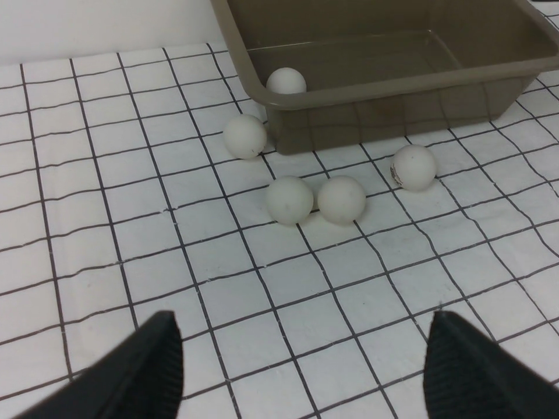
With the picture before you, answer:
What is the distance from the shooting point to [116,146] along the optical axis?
0.489 m

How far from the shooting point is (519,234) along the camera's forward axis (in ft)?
1.478

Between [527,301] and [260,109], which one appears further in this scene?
[260,109]

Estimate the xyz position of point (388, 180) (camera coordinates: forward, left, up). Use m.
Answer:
(0.484, -0.101, 0.027)

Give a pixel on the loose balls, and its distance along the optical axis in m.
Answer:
[290, 199], 0.422 m

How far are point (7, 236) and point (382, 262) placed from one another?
0.297 m

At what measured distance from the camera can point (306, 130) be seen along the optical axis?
0.459 metres

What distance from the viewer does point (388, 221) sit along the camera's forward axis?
0.452 meters

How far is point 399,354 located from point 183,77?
1.175 ft

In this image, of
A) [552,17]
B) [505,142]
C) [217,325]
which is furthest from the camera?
[552,17]

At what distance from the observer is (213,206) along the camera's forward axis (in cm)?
45.1

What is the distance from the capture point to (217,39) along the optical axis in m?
0.604

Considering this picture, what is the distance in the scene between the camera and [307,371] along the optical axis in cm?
36.2

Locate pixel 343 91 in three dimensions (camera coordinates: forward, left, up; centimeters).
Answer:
(41.6, -5.0, 9.3)

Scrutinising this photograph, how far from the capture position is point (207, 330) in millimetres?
378

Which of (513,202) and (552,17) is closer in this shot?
(513,202)

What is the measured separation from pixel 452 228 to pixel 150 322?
385 mm

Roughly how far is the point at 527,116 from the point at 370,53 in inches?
7.34
